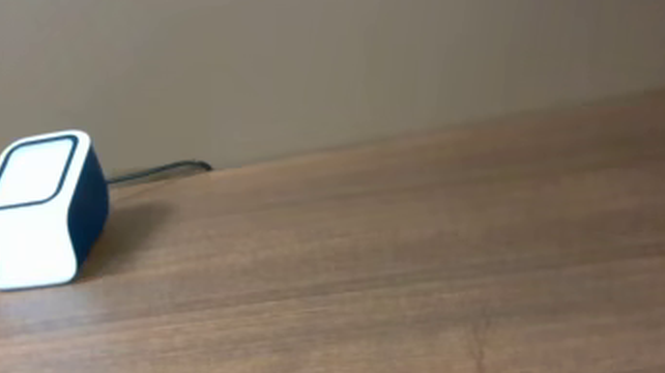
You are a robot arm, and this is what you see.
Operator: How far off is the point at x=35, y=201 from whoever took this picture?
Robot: 47.6 cm
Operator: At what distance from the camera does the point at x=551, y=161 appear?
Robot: 52.3 cm
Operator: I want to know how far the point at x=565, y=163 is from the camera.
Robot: 51.6 cm
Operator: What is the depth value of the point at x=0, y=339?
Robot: 42.8 cm
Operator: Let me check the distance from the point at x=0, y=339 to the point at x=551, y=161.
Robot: 44.4 cm
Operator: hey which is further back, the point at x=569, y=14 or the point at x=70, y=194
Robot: The point at x=569, y=14
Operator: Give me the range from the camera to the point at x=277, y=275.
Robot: 44.4 cm
